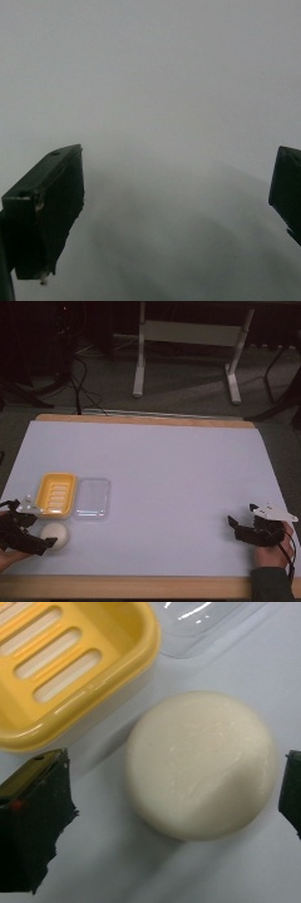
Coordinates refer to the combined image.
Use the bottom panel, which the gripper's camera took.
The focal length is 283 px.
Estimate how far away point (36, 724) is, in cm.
11.4
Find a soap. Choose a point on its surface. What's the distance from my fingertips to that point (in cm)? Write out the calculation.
Where the fingertips would meet: pixel (174, 776), depth ≈ 11.4 cm
Soap: pixel (200, 763), depth ≈ 11.3 cm
Forward = object depth − fingertip depth = 11.3 − 11.4 = -0.1 cm
Right of the fingertips ≈ 1.0 cm
Down from the fingertips ≈ -0.5 cm
Total distance = √(forward² + right² + down²) = √((-0.1)² + 1.0² + (-0.5)²) = 1.1 cm
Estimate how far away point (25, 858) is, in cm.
6.8
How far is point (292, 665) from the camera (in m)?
0.161
